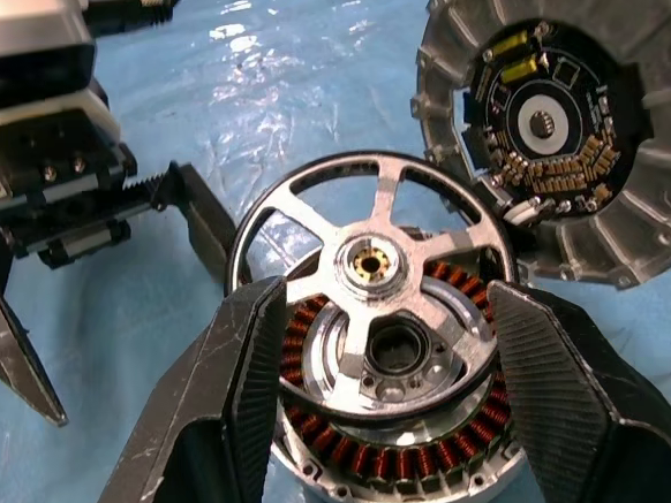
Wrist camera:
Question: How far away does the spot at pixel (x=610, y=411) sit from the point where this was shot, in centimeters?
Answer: Roughly 6.2cm

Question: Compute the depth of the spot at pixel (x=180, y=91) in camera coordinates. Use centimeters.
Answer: Roughly 36.3cm

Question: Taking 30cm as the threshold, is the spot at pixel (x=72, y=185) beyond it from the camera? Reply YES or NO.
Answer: NO

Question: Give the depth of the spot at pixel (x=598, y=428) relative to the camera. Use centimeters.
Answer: Roughly 6.3cm

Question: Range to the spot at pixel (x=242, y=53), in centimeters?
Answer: Roughly 38.6cm

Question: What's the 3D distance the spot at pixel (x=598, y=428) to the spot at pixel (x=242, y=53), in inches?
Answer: Roughly 15.5in

